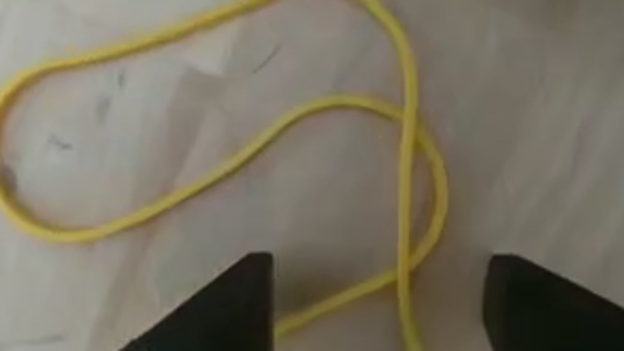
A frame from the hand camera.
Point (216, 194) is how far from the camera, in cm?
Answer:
Roughly 11.0 centimetres.
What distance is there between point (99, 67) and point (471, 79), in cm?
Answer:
Roughly 5.9 centimetres.
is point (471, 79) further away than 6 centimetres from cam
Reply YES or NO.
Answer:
YES.
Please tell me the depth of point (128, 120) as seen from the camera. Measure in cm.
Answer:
Roughly 11.1 centimetres.
